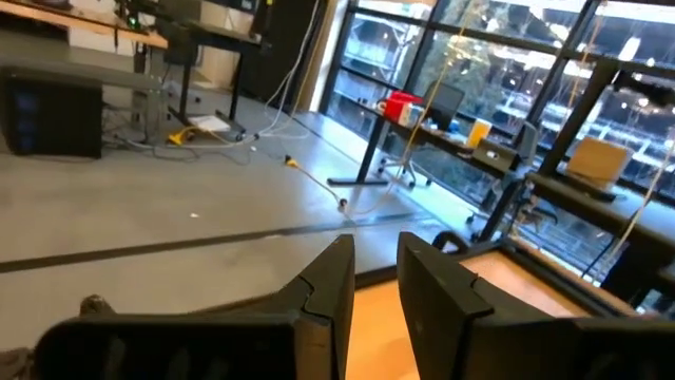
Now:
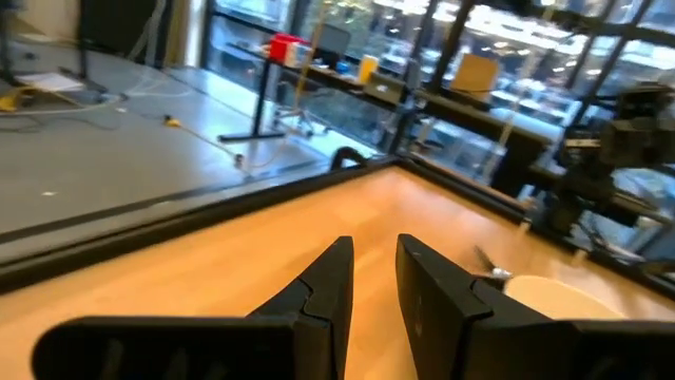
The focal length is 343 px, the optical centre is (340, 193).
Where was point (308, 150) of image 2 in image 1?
[408, 201]
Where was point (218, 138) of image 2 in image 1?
[328, 181]
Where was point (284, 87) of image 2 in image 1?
[393, 137]
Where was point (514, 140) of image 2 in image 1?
[637, 240]
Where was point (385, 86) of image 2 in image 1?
[495, 152]
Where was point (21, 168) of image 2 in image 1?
[179, 191]
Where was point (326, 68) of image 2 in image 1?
[437, 128]
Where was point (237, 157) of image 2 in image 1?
[341, 201]
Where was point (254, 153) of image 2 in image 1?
[357, 199]
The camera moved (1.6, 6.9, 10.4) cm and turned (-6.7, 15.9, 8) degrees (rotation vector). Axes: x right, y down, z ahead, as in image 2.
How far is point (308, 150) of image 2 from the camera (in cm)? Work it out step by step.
Same point in image 1: (408, 201)
Lens distortion: small
Corrected for the turn = (408, 201) rotated by (6.7, -15.9, -8) degrees = (310, 158)
Disparity in y = 158 - 150 = 8 px, too small to triangulate
Depth ≈ 339.4 cm
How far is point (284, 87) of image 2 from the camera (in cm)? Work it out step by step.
Same point in image 1: (393, 137)
Lens distortion: small
Corrected for the turn = (393, 137) rotated by (6.7, -15.9, -8) degrees = (286, 94)
Disparity in y = 94 - 87 = 7 px, too small to triangulate
Depth ≈ 399.1 cm
